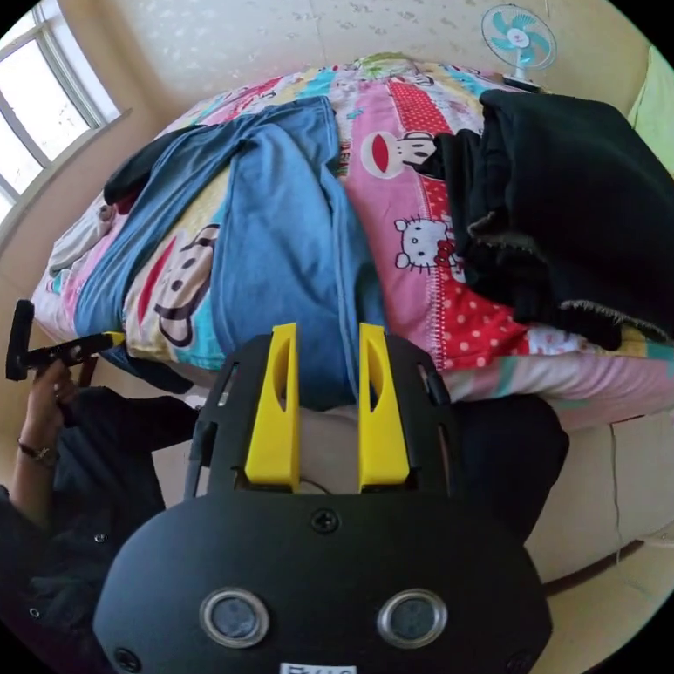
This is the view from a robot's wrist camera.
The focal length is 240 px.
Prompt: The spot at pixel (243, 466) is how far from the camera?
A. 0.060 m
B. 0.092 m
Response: A

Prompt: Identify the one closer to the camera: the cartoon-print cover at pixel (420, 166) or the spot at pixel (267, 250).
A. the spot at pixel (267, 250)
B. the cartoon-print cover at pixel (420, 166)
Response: A

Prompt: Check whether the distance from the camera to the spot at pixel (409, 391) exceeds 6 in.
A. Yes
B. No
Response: B

